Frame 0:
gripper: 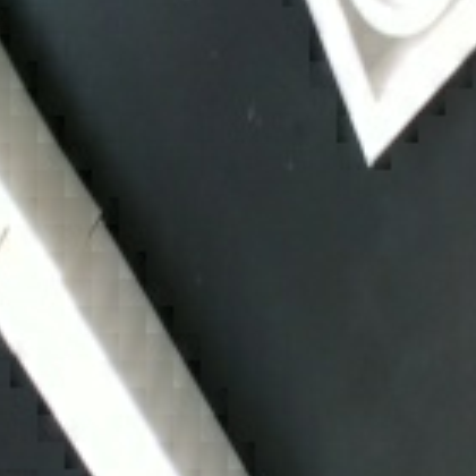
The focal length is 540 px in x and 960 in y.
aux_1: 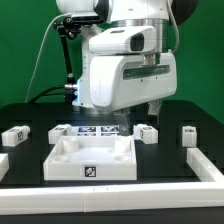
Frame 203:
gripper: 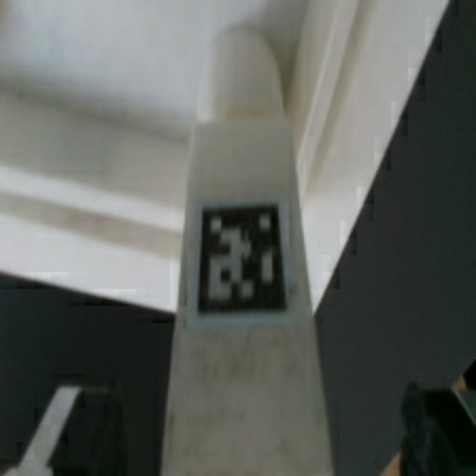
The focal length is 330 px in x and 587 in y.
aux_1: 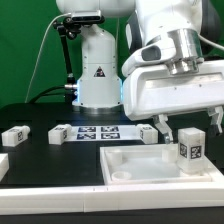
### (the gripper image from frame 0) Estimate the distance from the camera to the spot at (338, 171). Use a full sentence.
The camera's distance to the spot at (338, 171) comes out to 167 mm.

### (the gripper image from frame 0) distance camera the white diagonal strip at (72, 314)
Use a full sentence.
The white diagonal strip at (72, 314) is at a depth of 155 mm.

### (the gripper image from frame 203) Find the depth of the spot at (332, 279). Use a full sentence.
Seen from the camera, the spot at (332, 279) lies at a depth of 193 mm.

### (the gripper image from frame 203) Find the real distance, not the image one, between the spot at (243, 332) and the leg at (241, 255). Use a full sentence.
The distance separating the spot at (243, 332) and the leg at (241, 255) is roughly 12 mm.

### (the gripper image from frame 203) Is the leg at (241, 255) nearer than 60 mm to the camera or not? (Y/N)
N

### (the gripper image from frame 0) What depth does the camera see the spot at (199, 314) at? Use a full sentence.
The camera sees the spot at (199, 314) at a depth of 182 mm.

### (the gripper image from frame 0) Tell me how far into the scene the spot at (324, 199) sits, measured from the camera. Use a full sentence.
From the lens, the spot at (324, 199) is about 169 mm away.

